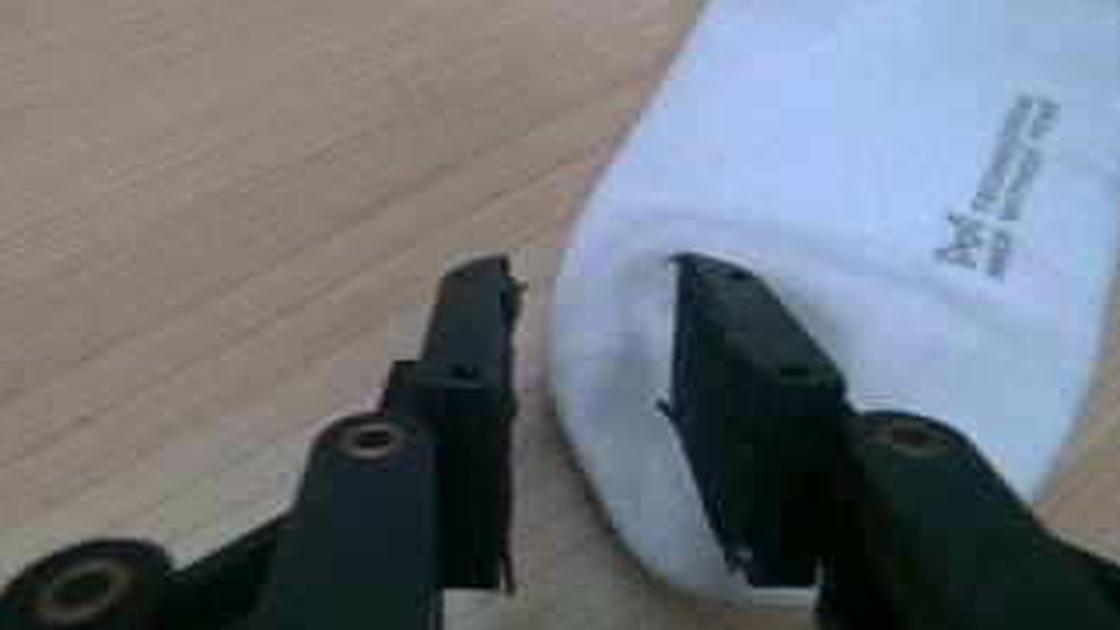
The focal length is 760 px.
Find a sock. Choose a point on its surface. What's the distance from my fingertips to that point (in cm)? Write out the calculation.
Where the fingertips would meet: pixel (579, 327), depth ~ 11.4 cm
Sock: pixel (876, 148), depth ~ 13.6 cm
Ahead = object depth - fingertip depth = 13.6 - 11.4 = 2.2 cm
Right of the fingertips ~ 5.5 cm
Down from the fingertips ~ -3.1 cm
Distance = sqrt(ahead**2 + right**2 + down**2) = sqrt(2.2**2 + 5.5**2 + (-3.1)**2) = 6.7 cm
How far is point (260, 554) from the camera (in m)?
0.063
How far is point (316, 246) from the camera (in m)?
0.139
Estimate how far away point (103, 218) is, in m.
0.145
